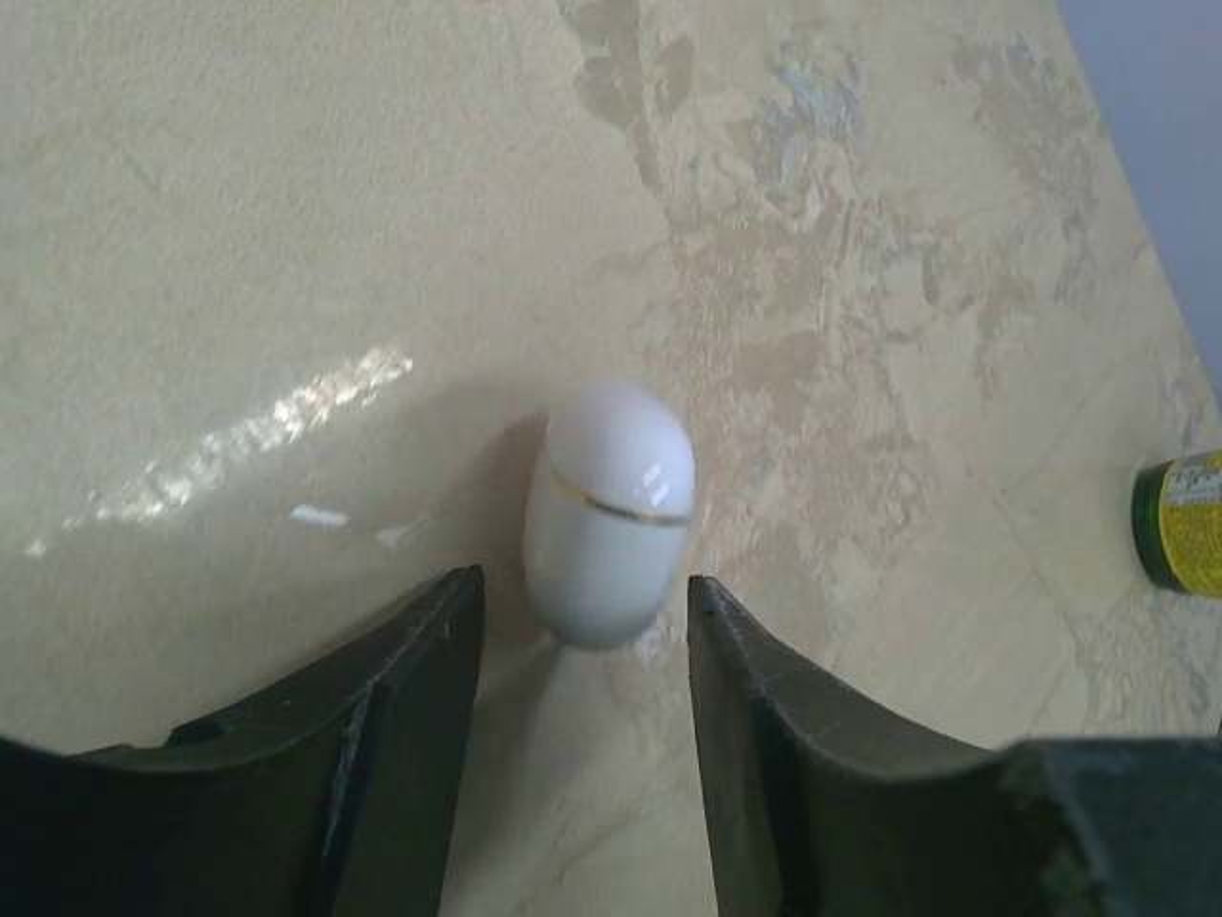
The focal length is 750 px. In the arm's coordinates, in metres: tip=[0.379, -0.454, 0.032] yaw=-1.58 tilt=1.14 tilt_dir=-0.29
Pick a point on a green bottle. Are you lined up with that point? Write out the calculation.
Green bottle: at (1177, 495)
Spot straight below the gripper: (582, 587)
Offset right in the picture: about 0.294 m
Offset up in the picture: about 0.049 m
Picture right, in the arm's axes = (cos(yaw), sin(yaw)) = (cos(-1.58), sin(-1.58)) = (-0.009, -1.000)
Picture up, in the arm's axes = (-sin(yaw), cos(yaw)) = (1.000, -0.009)
Move = offset right * picture right + offset up * picture up = 0.294 * (-0.009, -1.000) + 0.049 * (1.000, -0.009) = (0.046, -0.294) m
New position = tip + move = (0.379, -0.454) + (0.046, -0.294) = (0.425, -0.748) m
Distance to move = sqrt(0.046^2 + (-0.294)^2) = 0.298 m
Lined up (within 0.02 m)? 0.298 >= 0.02, so no
